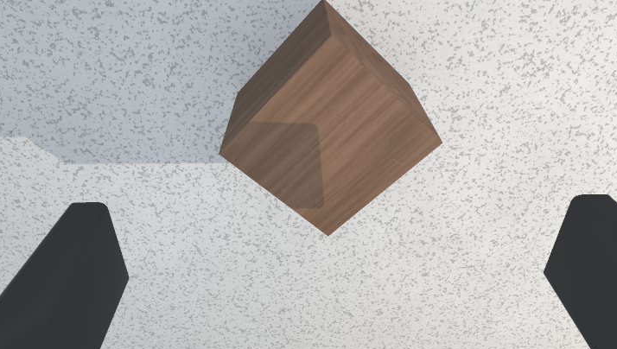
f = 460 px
What distance is pixel (234,313) from the camera at? Use centimeters.
roughly 20.7 centimetres
Which is further into the scene, pixel (34,1) or the block at (327,123)?
pixel (34,1)
Distance of pixel (234,313) relative to the block at (327,123)? Use centimeters.
roughly 12.6 centimetres
How far off is pixel (531,339) from pixel (344,174)? Use centimeters.
roughly 15.5 centimetres
How far is pixel (531,339) from where the picture was taken? Use centimeters.
roughly 21.8 centimetres
When you look at this picture and think about how far things are from the camera, which would you say is nearer, pixel (593,0) or pixel (469,275)?
pixel (593,0)
i need the depth for pixel (378,227)
Use centimeters.
roughly 18.3 centimetres
